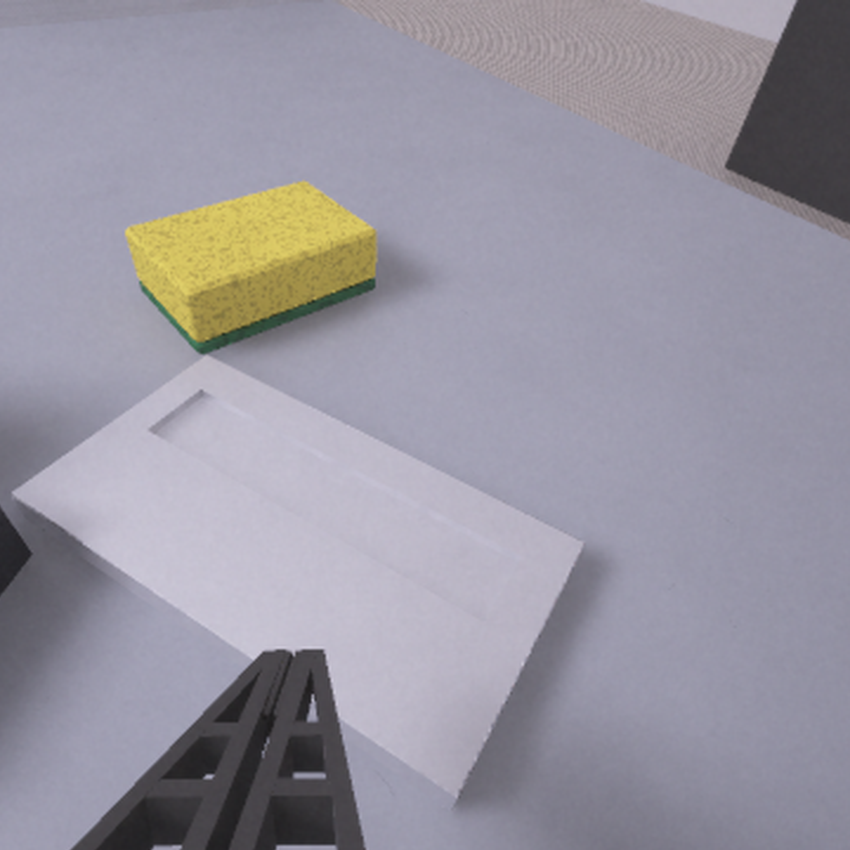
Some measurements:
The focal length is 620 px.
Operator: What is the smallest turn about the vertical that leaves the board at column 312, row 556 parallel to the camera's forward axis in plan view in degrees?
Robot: 64
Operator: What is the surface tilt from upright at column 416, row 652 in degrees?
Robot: 90
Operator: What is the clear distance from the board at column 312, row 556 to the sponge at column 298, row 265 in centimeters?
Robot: 1.6
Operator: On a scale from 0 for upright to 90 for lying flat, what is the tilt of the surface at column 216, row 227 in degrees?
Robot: 90
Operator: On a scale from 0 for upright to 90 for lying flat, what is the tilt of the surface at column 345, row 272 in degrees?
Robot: 1
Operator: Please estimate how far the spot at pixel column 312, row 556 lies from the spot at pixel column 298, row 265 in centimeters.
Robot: 14.4
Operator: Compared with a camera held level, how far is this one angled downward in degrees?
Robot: 44
